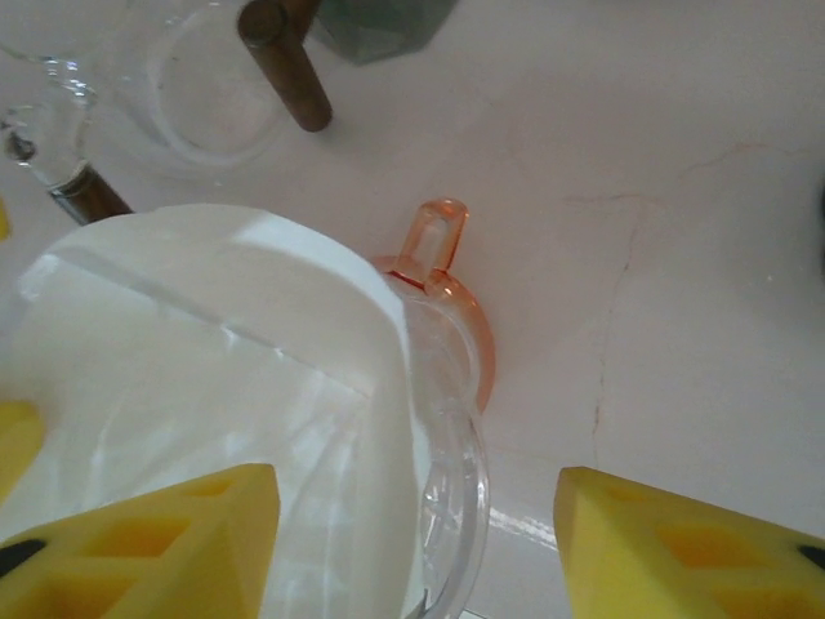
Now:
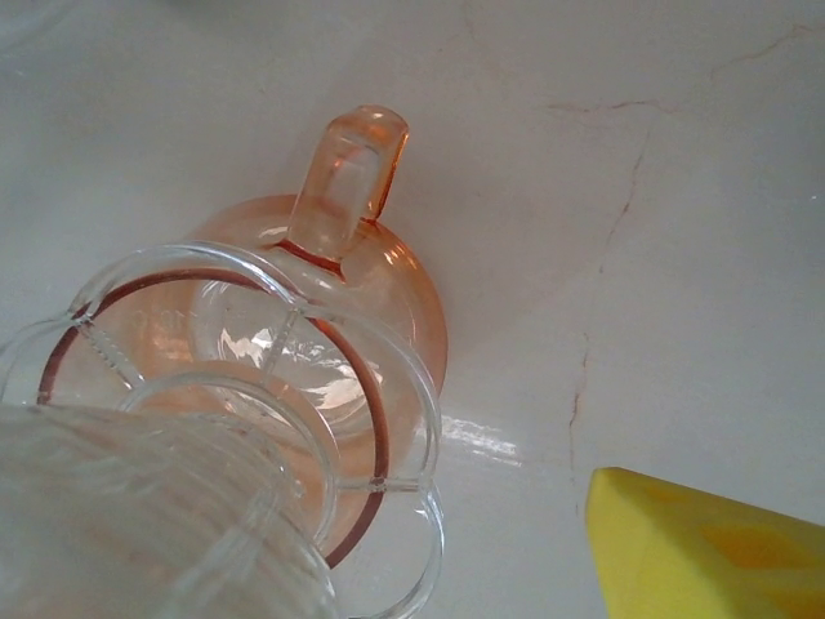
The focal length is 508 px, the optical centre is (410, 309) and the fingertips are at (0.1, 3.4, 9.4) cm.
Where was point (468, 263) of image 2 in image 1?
[513, 306]
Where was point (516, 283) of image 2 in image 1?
[547, 320]
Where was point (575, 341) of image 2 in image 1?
[594, 365]
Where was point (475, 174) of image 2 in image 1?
[516, 245]
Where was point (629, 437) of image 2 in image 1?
[641, 444]
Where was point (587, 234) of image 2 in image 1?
[598, 285]
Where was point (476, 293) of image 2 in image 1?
[518, 327]
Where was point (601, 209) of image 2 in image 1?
[608, 268]
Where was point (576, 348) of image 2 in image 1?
[595, 371]
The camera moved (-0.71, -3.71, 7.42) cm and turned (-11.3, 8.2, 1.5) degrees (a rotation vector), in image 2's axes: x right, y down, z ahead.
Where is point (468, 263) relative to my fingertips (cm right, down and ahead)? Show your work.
Same point in image 1: (513, 306)
Lens distortion: small
Corrected for the turn = (513, 306) rotated by (11.3, -8.2, -1.5) degrees = (439, 203)
Disparity in y = 203 - 263 = -60 px
Pixels from centre = 203 - 309 = -106 px
Depth = (focal length * move down - pixels from centre * move ahead) / disparity = (508 * (-3.71) - (-106) * 7.42) / (-60) = (-1884.68 - (-786.52)) / (-60) = -1098.16 / (-60) = 18.3 cm
Right of the camera = (x - centre x) * depth / focal length = (468 - 410) * 18.3 / 508 = 2.1 cm
Down from the camera = (y - centre y) * depth / focal length = (263 - 309) * 18.3 / 508 = -1.7 cm
Offset = (right, down, depth) - fingertips = (2.1, -1.7, 18.3) - (0.1, 3.4, 9.4) = (2.0, -5.1, 8.9) cm
Would closing now pinch that exact spot? no
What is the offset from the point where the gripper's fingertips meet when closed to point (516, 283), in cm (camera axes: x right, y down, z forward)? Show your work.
Same point in image 1: (547, 320)
Lens distortion: small
Corrected for the turn = (547, 320) rotated by (11.3, -8.2, -1.5) degrees = (472, 217)
Disparity in y = 217 - 283 = -66 px
Pixels from centre = 217 - 309 = -92 px
Depth = (focal length * move down - pixels from centre * move ahead) / disparity = (508 * (-3.71) - (-92) * 7.42) / (-66) = (-1884.68 - (-682.64)) / (-66) = -1202.04 / (-66) = 18.2 cm
Right of the camera = (x - centre x) * depth / focal length = (516 - 410) * 18.2 / 508 = 3.8 cm
Down from the camera = (y - centre y) * depth / focal length = (283 - 309) * 18.2 / 508 = -0.9 cm
Offset = (right, down, depth) - fingertips = (3.8, -0.9, 18.2) - (0.1, 3.4, 9.4) = (3.7, -4.3, 8.8) cm
Would closing now pinch that exact spot? no
